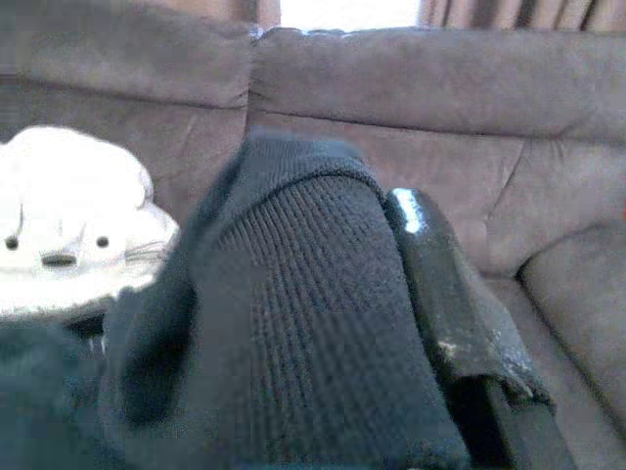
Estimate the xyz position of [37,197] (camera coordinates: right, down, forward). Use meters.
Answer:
(-0.419, -0.052, 0.598)

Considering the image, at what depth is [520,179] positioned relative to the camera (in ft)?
2.79

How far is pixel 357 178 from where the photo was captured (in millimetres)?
74

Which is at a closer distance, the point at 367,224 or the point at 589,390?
the point at 367,224

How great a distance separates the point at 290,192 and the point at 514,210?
89.7cm

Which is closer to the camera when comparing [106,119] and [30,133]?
[30,133]

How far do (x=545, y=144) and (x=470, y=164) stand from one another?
16.5 cm

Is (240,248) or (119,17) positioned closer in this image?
(240,248)

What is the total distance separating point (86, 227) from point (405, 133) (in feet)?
2.08

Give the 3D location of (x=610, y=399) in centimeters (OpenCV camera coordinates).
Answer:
(44.7, 25.3, 60.7)

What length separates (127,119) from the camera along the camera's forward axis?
0.88 metres

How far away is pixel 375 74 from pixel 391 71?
35 millimetres

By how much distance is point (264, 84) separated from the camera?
88.7 cm

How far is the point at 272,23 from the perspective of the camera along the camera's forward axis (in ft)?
3.39

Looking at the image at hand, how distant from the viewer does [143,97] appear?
885mm

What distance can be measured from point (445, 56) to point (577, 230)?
18.47 inches

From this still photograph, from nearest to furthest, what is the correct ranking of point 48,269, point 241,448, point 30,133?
1. point 241,448
2. point 48,269
3. point 30,133

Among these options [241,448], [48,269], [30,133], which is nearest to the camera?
[241,448]

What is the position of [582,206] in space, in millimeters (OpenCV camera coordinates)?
(570, -54, 852)

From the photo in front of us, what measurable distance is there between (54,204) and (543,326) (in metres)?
0.87

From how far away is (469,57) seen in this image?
0.82 m

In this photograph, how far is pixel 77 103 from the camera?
0.89 meters

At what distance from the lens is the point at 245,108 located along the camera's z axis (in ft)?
2.97
